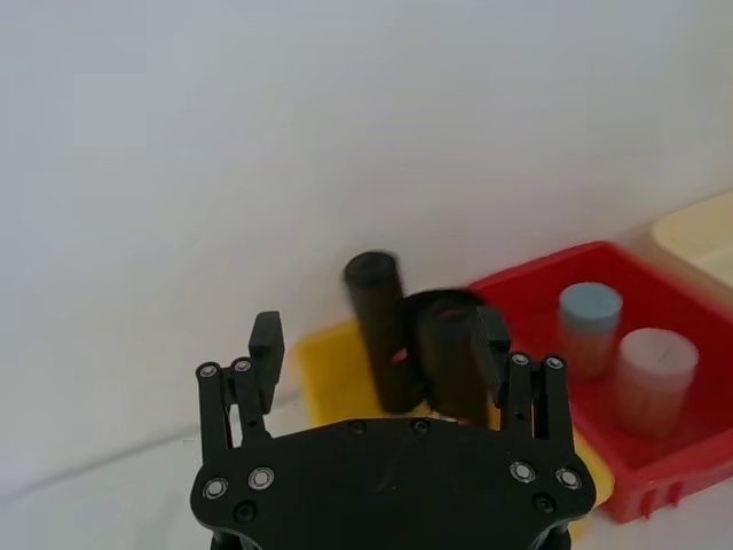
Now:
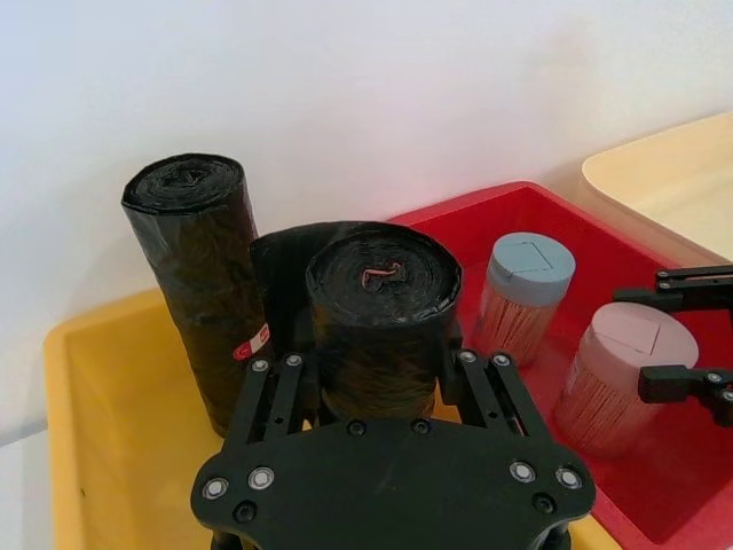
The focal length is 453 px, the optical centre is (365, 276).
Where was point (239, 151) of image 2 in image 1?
[391, 242]
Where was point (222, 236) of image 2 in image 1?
[386, 296]
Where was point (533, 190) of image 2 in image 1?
[605, 248]
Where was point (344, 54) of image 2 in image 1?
[451, 181]
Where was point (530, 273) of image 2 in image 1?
[586, 311]
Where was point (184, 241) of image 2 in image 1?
[369, 299]
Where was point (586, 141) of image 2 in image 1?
[660, 202]
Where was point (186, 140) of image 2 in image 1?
[362, 239]
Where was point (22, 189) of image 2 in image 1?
[284, 272]
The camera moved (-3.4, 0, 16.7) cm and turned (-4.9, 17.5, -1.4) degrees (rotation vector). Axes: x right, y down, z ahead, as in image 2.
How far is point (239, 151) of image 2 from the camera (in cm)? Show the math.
Same point in image 1: (391, 242)
Lens distortion: small
With the camera's turn undone = (391, 242) rotated by (4.9, -17.5, 1.4) degrees = (251, 200)
Parallax in y = 200 − 151 = 49 px
Pixels from centre = 200 − 276 = -76 px
Depth = (focal length × move down − pixels from centre × move ahead) / parallax = (453 × 0 − (-76) × 16.7) / 49 = (0 − (-1269.2)) / 49 = 1269.2 / 49 = 25.9 cm
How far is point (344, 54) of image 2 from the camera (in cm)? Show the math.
Same point in image 1: (451, 181)
Lens distortion: small
With the camera's turn undone = (451, 181) rotated by (4.9, -17.5, 1.4) degrees = (314, 141)
Parallax in y = 141 − 54 = 87 px
Pixels from centre = 141 − 276 = -135 px
Depth = (focal length × move down − pixels from centre × move ahead) / parallax = (453 × 0 − (-135) × 16.7) / 87 = (0 − (-2254.5)) / 87 = 2254.5 / 87 = 25.9 cm
